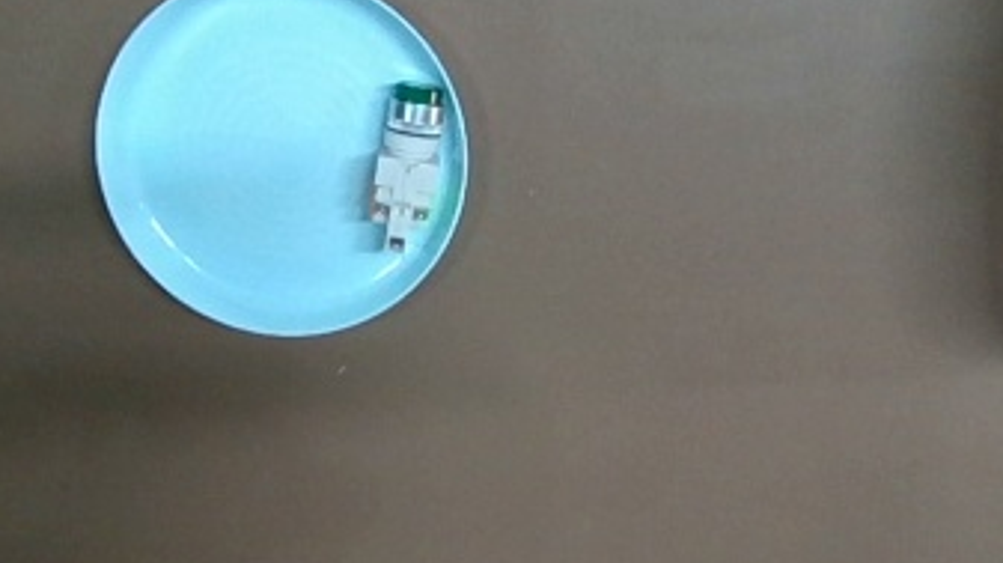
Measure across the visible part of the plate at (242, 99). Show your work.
Physical size ≈ 18.5 cm
Opposite edges: (96, 151), (465, 151)
Size in the image = 465 − 96 = 369 px
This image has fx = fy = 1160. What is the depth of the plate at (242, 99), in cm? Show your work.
Depth = focal length × physical size / size in the image = 1160 × 18.5 / 369 = 58.2 cm
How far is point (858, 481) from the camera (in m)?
0.640
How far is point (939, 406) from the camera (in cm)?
62.5
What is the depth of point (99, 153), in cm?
57.4
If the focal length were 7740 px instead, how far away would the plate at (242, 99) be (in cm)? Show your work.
Depth = focal length × physical size / size in the image = 7740 × 18.5 / 369 = 388.0 cm
